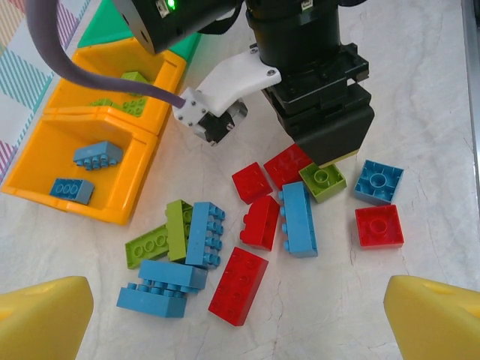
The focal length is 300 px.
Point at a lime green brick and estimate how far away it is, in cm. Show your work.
Position in the image: (325, 181)
Opposite edges: (308, 188), (338, 170)
Span in the image = √((338 - 308)² + (188 - 170)²) = 35 px
Real span ≈ 3.1 cm
Depth = focal length × real span / span in the image = 300 × 3.1 / 35 = 26.6 cm
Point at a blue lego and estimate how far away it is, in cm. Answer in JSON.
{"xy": [301, 244], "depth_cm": 24.8}
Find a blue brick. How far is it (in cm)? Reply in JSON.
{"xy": [77, 190], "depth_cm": 40.2}
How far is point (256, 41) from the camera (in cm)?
19.4
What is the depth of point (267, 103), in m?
0.361
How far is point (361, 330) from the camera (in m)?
0.234
